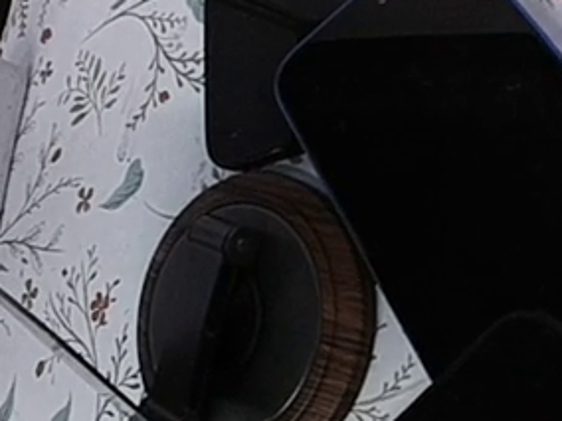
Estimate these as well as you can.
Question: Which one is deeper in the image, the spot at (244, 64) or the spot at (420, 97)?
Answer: The spot at (244, 64) is the farther one.

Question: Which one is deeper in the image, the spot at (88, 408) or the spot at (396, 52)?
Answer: The spot at (88, 408) is the farther one.

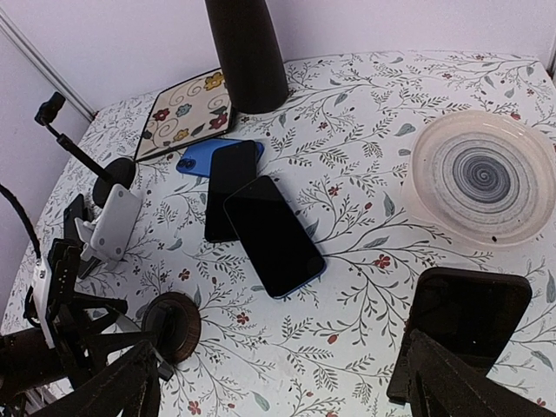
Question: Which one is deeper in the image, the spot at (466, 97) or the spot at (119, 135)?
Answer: The spot at (119, 135) is the farther one.

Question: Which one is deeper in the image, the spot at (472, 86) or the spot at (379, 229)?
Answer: The spot at (472, 86) is the farther one.

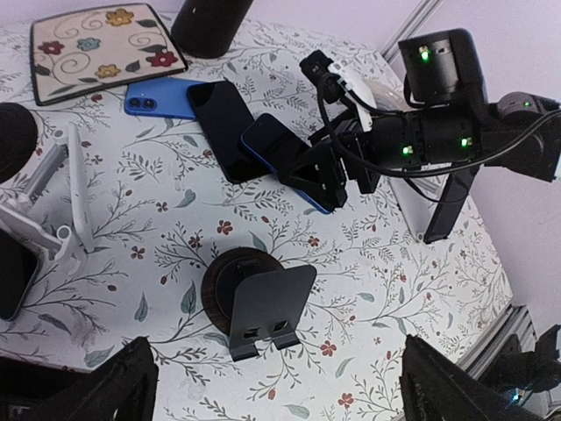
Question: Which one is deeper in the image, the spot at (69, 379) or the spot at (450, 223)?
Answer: The spot at (450, 223) is the farther one.

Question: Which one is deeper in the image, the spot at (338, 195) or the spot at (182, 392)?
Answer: The spot at (338, 195) is the farther one.

